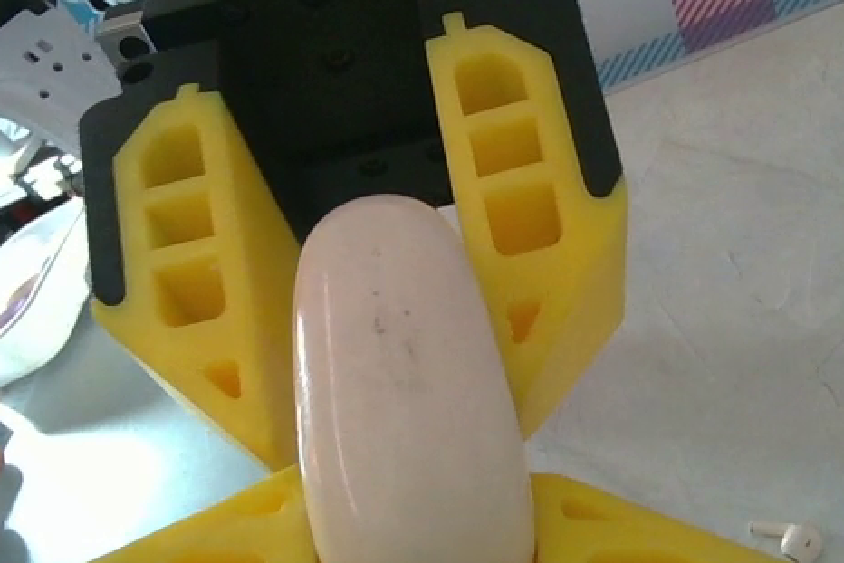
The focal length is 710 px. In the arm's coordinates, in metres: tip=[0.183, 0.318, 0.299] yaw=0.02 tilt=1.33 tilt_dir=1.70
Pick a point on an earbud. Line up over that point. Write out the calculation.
Earbud: at (801, 542)
Going straight down, the gripper lands at: (432, 513)
Error right in the picture: about 0.062 m
Error up in the picture: about 0.109 m (measured parallel to the ground, though from here the point appears below the landing spot)
Picture right, in the arm's axes = (cos(yaw), sin(yaw)) = (cos(0.02), sin(0.02)) = (1.000, 0.020)
Picture up, in the arm's axes = (-sin(yaw), cos(yaw)) = (-0.020, 1.000)
Move = error right * picture right + error up * picture up = 0.062 * (1.000, 0.020) + 0.109 * (-0.020, 1.000) = (0.060, 0.110) m
New position = tip + move = (0.183, 0.318) + (0.060, 0.110) = (0.243, 0.428) m
Distance to move = sqrt(0.060^2 + 0.110^2) = 0.125 m
Lined up already (within 0.02 m)? 0.125 >= 0.02, so no
